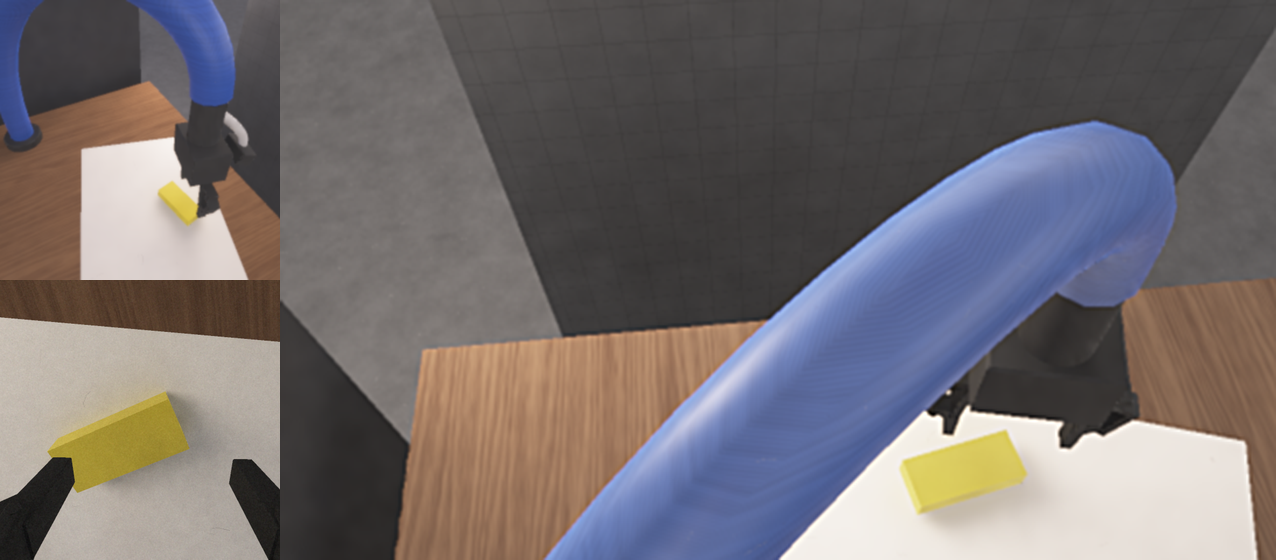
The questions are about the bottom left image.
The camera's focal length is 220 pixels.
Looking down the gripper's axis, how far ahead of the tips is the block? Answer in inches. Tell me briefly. I'd say 1.6 in.
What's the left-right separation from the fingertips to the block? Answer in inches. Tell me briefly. From here, 0.8 in to the left.
